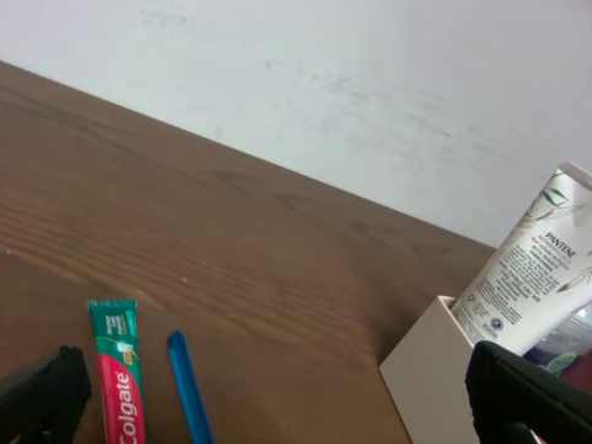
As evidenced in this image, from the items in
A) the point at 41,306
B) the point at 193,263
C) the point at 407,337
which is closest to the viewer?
the point at 41,306

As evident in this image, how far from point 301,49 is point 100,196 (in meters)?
0.328

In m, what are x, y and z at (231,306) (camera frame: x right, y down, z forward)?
(-0.056, 0.073, 0.343)

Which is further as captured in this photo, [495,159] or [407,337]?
[495,159]

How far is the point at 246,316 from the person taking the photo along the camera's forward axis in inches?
13.48

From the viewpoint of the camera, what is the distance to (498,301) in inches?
11.40

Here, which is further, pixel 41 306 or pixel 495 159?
pixel 495 159

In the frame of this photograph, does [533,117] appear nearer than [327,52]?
No

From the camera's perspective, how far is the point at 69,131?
1.518 ft

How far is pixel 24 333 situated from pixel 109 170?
0.744 feet

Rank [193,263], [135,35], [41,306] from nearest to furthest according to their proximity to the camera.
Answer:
[41,306] < [193,263] < [135,35]

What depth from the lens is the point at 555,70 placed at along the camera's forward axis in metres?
0.561

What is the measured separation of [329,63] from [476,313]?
0.389m

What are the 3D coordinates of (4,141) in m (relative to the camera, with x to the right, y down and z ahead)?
(-0.307, -0.085, 0.398)

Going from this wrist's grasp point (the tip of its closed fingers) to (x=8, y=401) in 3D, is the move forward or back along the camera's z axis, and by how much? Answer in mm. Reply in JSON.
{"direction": "back", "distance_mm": 31}

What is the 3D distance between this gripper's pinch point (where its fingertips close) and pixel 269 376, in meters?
0.223

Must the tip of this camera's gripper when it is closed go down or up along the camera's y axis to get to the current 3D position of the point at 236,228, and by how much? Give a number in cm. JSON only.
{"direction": "up", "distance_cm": 2.6}

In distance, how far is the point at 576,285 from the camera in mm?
259

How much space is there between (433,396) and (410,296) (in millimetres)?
184

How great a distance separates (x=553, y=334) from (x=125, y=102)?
1.886 feet

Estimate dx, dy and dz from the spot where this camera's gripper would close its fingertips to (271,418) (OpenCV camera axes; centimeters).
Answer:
(-0.9, 10.2, 17.9)

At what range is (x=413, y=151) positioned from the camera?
61.6cm

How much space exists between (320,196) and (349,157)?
0.268 feet

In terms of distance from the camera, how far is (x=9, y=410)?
0.210 feet

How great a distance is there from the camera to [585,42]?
543 mm

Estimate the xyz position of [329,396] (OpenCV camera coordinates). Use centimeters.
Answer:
(2.6, 13.5, 31.0)

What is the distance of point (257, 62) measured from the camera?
0.549 meters
